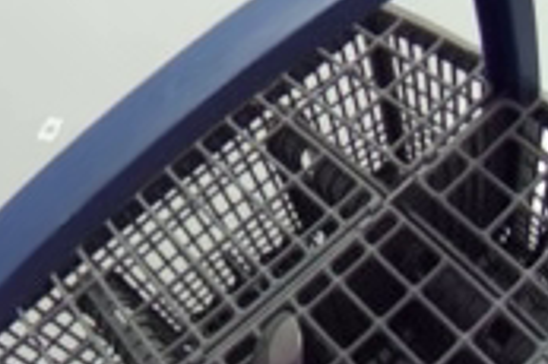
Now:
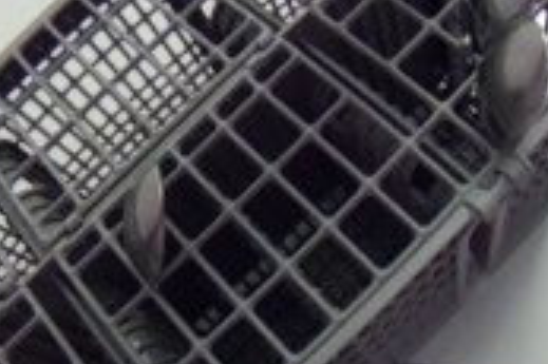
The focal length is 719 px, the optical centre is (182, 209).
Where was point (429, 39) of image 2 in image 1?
[515, 211]
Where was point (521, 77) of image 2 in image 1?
out of view
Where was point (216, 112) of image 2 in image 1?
[331, 268]
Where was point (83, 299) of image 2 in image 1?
out of view
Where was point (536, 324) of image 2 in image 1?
out of view
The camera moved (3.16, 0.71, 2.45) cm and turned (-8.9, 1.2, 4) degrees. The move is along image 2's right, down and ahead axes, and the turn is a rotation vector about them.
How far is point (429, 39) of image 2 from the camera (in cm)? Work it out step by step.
Same point in image 1: (515, 211)
Lens distortion: too large to triangulate
Depth by eye ≈ 18.1 cm
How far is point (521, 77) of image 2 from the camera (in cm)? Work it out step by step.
Same point in image 1: out of view, so can't triangulate
Depth by eye ≈ 14.7 cm
